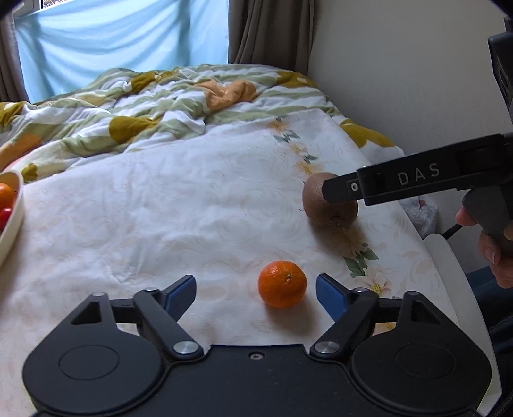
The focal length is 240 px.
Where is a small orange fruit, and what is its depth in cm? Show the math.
Pixel: (282, 281)
Edge pixels: (258, 284), (306, 284)
Apparent size = 306 - 258 = 48 px
Physical size ≈ 3.4 cm
Distance = focal length * physical size / apparent size = 240 * 3.4 / 48 = 17.0 cm
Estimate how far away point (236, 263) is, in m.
0.19
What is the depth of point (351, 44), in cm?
71.3
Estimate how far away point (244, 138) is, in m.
0.30
